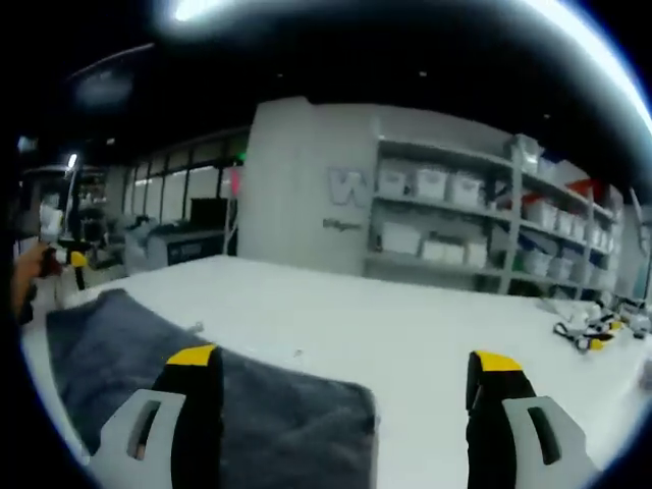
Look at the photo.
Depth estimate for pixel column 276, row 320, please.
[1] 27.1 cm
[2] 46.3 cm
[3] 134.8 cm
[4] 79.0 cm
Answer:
2
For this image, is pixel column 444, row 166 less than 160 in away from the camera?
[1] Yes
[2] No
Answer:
1
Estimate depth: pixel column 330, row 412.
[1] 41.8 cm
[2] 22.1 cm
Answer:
2
